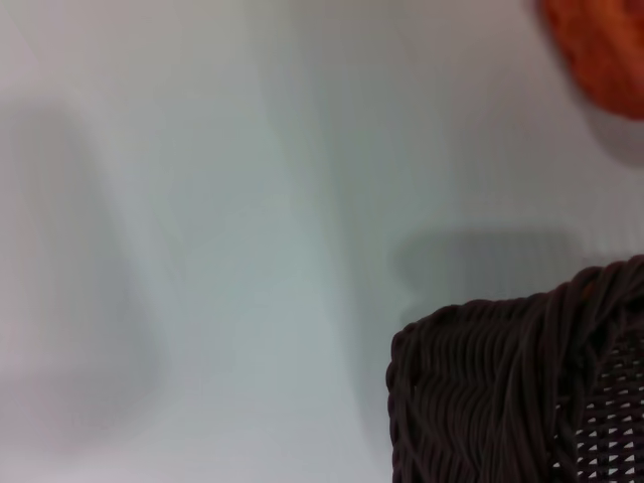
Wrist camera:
Any idea how far the spot at x=497, y=211 is from the orange basket at x=600, y=50 (cm)? No need to be exact.
Answer:
10 centimeters
What depth does the camera see the spot at x=497, y=211 at (cm)? No need to be exact.
Answer:
36 centimeters
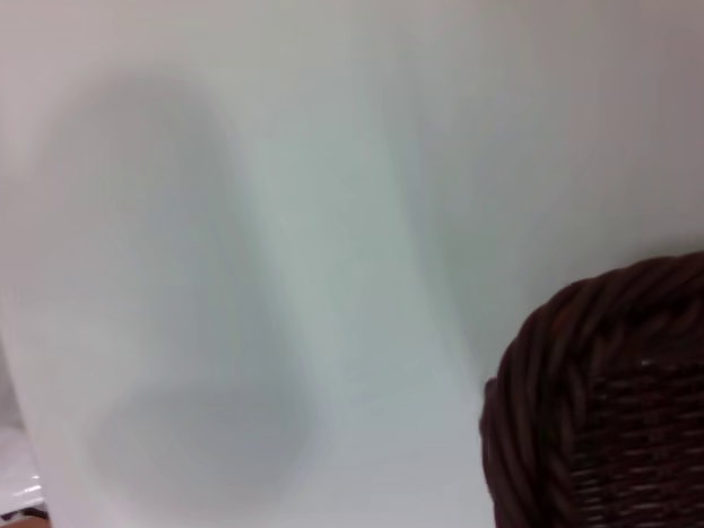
Any idea how far the spot at x=311, y=318 is from the pale worktop at x=275, y=222 (cm)? No need to be exact.
Answer:
4 centimeters
What depth does the camera see the pale worktop at x=275, y=222 at (cm)? No need to be exact.
Answer:
26 centimeters
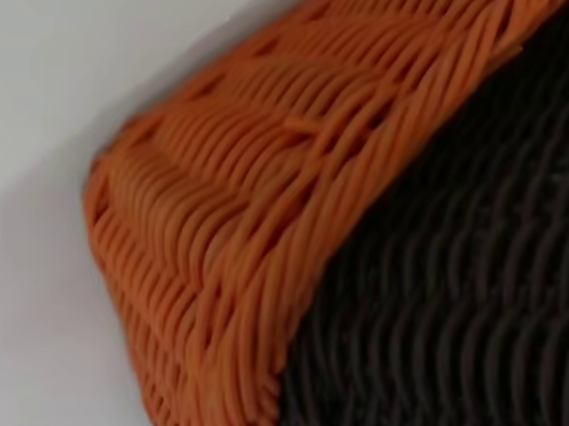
Any idea how far the spot at x=183, y=253 is from the spot at x=112, y=335 (cm)? No need to be exact.
Answer:
10 centimeters
What depth does the camera see the spot at x=259, y=135 at (cm)? No need to be exact.
Answer:
22 centimeters
